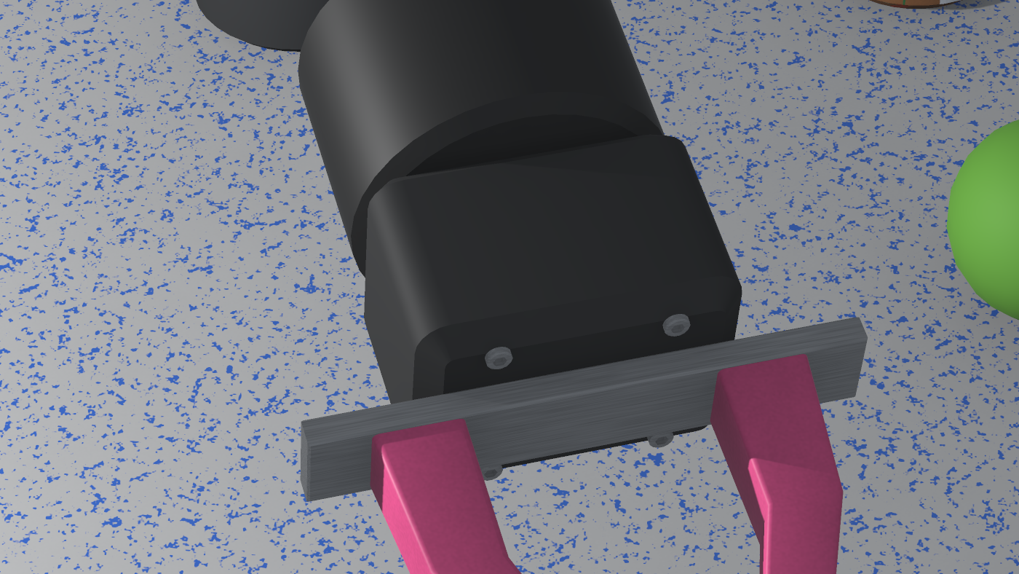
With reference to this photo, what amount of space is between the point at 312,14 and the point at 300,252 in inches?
3.63

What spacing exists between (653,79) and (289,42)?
11.3 centimetres

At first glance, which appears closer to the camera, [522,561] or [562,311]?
[562,311]

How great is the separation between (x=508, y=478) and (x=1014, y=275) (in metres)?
0.15

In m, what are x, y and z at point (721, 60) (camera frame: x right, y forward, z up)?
(0.066, 1.116, 0.070)

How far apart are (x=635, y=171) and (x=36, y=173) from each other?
0.43 m

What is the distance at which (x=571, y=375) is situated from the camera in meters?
0.66

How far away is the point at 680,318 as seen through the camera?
660mm

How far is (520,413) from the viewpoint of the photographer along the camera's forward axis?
0.66m

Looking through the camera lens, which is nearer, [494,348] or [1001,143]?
[494,348]

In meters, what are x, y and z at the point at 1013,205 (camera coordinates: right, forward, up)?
(0.139, 0.991, 0.023)

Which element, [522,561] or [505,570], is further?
[522,561]

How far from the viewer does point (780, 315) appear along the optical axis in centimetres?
102.9

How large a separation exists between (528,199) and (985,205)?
1.144 feet

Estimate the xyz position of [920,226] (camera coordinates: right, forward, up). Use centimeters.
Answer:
(12.1, 105.7, 1.8)

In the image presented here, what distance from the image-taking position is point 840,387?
2.240ft

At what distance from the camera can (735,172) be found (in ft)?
3.53

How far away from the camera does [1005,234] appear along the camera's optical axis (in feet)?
3.25

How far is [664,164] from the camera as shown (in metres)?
0.68

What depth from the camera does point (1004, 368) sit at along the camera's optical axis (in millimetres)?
1012

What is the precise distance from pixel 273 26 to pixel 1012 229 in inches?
9.90
